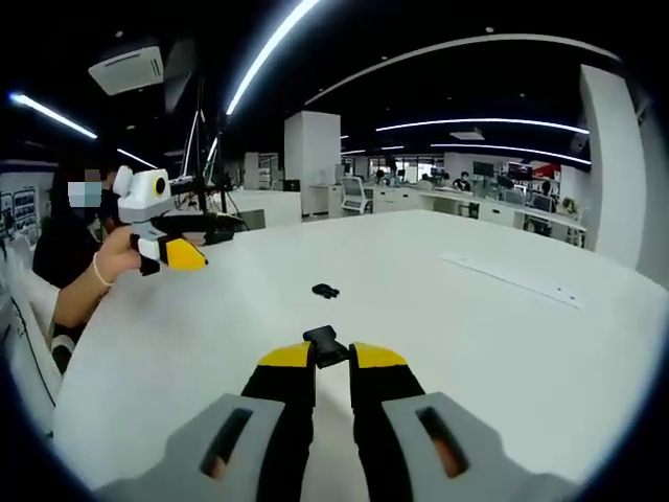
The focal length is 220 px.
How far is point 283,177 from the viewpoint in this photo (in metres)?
5.28

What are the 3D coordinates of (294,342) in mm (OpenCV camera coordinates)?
(-36, 84, 185)

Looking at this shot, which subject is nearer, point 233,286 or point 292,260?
point 233,286

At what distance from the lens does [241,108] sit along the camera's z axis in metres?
3.88

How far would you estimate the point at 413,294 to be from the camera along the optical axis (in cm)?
26.2

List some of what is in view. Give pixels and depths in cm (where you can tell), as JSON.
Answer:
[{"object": "person", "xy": [73, 251]}, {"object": "flat white strip", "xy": [512, 277], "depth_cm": 27.9}, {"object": "table", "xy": [470, 345], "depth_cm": 16.3}]

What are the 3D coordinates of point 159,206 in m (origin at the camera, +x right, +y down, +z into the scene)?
(-0.234, -0.058, 0.225)

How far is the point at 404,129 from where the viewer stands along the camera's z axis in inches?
191.21

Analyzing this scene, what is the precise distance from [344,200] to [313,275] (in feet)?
10.76

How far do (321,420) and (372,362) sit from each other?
0.07m

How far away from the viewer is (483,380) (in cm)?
12.2

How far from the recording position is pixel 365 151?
529.0cm

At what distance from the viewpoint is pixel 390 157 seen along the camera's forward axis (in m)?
5.03

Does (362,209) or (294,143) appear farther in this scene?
(294,143)

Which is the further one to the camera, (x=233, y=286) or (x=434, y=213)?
(x=434, y=213)

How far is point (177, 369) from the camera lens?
133 millimetres

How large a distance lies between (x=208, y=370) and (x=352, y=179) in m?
3.30

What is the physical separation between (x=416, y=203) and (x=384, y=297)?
2483 mm
